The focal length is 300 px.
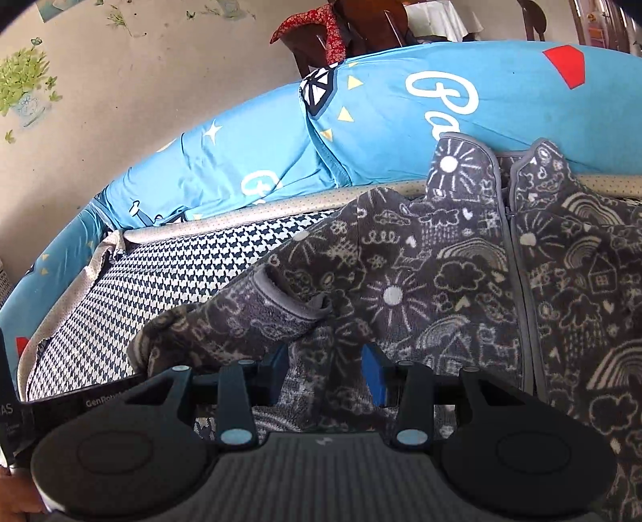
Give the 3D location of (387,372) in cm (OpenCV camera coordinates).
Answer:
(2.1, 3.1, 9.5)

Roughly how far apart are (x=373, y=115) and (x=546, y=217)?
0.230m

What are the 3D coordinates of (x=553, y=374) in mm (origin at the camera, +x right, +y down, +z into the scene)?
(145, 60, 140)

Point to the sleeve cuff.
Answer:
(280,297)

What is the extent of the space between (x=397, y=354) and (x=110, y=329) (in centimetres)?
47.8

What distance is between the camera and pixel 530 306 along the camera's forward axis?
17.9 centimetres

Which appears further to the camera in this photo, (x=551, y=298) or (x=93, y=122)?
(x=93, y=122)

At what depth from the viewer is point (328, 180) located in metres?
0.396

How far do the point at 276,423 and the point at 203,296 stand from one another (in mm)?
253

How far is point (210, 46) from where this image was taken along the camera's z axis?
1.137 meters

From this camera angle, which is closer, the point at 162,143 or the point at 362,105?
the point at 362,105

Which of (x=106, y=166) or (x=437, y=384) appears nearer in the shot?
(x=437, y=384)

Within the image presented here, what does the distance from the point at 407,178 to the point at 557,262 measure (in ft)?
0.700

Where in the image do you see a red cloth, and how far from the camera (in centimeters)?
[329,28], 104.0 centimeters

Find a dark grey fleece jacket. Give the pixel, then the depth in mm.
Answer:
(461, 289), 209 mm

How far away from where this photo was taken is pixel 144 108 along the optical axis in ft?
3.338

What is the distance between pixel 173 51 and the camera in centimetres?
101.2

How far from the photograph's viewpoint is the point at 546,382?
0.138 meters

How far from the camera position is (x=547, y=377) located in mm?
140

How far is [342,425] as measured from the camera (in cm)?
17.2
